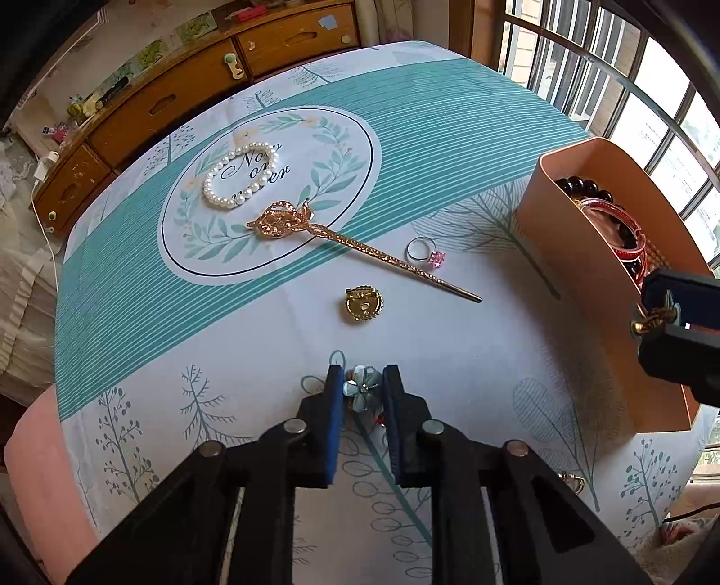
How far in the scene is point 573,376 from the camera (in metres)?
0.115

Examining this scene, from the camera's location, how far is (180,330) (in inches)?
6.10

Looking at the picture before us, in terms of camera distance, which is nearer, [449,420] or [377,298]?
[449,420]

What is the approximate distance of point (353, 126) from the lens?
0.202 meters

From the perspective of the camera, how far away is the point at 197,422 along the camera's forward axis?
0.133m

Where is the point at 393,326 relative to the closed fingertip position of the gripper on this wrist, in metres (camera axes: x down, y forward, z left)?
(-0.024, 0.009, -0.018)

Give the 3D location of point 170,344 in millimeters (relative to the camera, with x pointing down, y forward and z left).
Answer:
(26, 153, 125)

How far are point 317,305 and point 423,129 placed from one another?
0.558ft

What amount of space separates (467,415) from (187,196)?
0.270 meters

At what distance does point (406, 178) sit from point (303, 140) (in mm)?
101

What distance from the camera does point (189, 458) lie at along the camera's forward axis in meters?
0.060

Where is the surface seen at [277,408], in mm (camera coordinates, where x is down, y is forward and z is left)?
(53, 131, 41)

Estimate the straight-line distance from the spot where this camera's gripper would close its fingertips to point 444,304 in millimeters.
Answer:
58

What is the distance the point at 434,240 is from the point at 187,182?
0.231m

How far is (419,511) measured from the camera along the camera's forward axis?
105 mm

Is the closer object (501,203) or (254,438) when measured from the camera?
(254,438)

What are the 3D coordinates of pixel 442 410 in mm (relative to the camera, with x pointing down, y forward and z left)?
(50, 121, -40)

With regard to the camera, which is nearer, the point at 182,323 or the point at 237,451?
the point at 237,451

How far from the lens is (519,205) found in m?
0.145

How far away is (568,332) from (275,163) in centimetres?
23.4

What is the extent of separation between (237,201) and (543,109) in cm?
33.0

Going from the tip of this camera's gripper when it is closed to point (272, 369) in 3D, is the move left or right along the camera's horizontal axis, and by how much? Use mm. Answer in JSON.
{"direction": "left", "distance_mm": 45}

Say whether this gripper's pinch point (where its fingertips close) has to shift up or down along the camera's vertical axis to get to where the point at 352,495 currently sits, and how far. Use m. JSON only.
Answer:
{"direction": "down", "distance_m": 0.058}

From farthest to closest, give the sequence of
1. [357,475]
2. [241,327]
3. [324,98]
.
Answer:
[324,98]
[241,327]
[357,475]

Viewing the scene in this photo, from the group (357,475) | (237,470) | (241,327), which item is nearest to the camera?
(237,470)

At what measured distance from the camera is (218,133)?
23.7 centimetres

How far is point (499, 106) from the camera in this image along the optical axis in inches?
7.86
